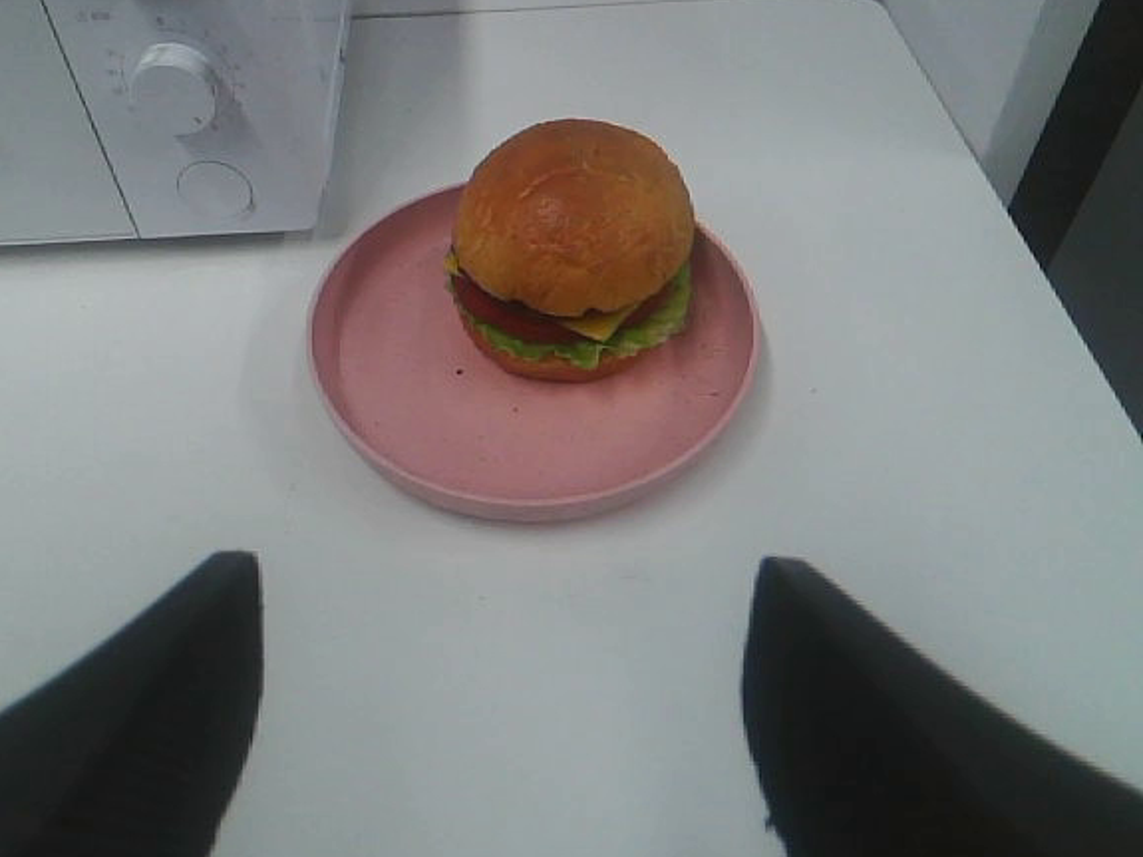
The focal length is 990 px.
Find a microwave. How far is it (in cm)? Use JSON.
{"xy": [84, 84], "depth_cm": 43.5}
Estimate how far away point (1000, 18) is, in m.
0.53
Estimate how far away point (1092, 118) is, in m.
0.53
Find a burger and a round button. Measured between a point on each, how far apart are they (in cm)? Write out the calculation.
Burger: at (575, 225), depth ~ 39.0 cm
Round button: at (213, 189), depth ~ 47.9 cm
Gap in the image plane ~ 17.0 cm
Depth gap = 47.9 - 39.0 = 8.9 cm
Total distance = sqrt(gap in the image plane**2 + depth gap**2) = sqrt(17.0**2 + 8.9**2) = 19.2 cm
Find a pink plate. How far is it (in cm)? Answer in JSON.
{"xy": [482, 442], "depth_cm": 43.3}
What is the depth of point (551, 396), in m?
0.45
